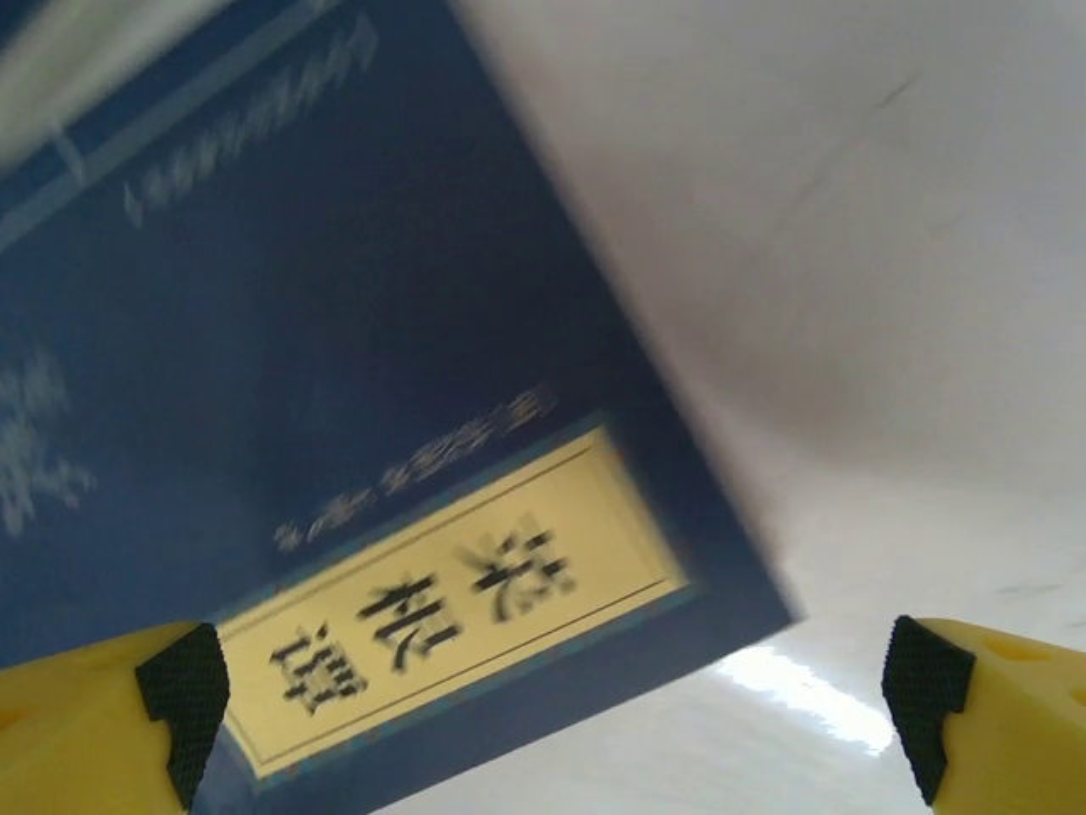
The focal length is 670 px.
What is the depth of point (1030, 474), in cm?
11.7
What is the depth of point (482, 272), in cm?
10.8
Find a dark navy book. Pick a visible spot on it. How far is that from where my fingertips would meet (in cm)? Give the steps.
Where the fingertips would meet: pixel (556, 651), depth ≈ 9.3 cm
Dark navy book: pixel (336, 408), depth ≈ 11.5 cm
Forward = object depth - fingertip depth = 11.5 - 9.3 = 2.2 cm
Right of the fingertips ≈ -3.8 cm
Down from the fingertips ≈ -3.4 cm
Straight-line distance = √(forward² + right² + down²) = √(2.2² + (-3.8)² + (-3.4)²) = 5.6 cm
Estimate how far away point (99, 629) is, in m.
0.132
